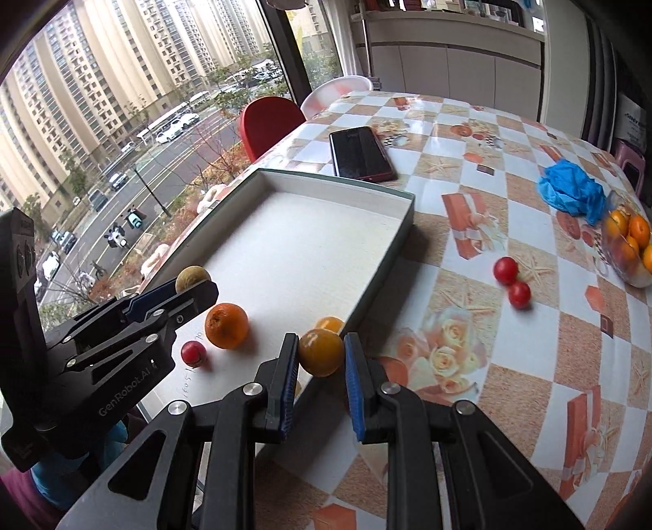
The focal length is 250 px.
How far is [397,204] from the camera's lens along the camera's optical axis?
0.745 feet

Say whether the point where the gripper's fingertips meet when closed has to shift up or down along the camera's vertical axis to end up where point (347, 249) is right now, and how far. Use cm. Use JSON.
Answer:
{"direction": "up", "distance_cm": 6.4}

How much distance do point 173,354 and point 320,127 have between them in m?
0.44

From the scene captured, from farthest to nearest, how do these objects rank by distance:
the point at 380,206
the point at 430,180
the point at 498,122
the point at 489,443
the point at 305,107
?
the point at 305,107 → the point at 498,122 → the point at 430,180 → the point at 380,206 → the point at 489,443

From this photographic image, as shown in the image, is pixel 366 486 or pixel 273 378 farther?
pixel 366 486

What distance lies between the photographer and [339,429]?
0.15 metres

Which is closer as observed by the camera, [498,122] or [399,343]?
[399,343]

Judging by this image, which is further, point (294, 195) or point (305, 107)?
point (305, 107)

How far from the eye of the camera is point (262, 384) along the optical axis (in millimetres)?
80

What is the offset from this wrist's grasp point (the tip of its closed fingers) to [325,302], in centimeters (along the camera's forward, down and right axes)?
(7.8, -1.7, 0.4)

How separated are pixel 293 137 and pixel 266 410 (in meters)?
0.46

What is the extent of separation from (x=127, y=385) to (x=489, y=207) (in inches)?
13.02

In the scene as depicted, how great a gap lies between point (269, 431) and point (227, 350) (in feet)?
0.50

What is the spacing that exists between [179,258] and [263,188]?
0.15m

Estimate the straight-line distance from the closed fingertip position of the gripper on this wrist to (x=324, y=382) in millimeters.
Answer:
59

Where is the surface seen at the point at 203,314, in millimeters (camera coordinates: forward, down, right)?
(227, 36, -115)

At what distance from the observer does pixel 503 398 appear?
0.13m

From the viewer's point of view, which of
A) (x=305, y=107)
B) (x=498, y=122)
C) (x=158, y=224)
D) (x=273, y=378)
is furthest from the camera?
(x=158, y=224)

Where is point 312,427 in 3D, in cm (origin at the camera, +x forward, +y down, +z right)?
(15.6, 10.5, -0.5)

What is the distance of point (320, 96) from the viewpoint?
1.09 metres

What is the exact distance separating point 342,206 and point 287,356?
0.691 ft

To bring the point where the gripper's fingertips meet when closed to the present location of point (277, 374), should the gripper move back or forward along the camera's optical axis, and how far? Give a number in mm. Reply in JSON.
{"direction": "back", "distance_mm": 43}

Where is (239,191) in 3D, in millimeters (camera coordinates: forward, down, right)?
(298, -112, -104)

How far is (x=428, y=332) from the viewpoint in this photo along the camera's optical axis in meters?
0.17

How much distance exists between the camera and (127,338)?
0.10 meters

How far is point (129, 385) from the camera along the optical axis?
0.07 m

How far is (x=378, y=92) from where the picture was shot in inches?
19.55
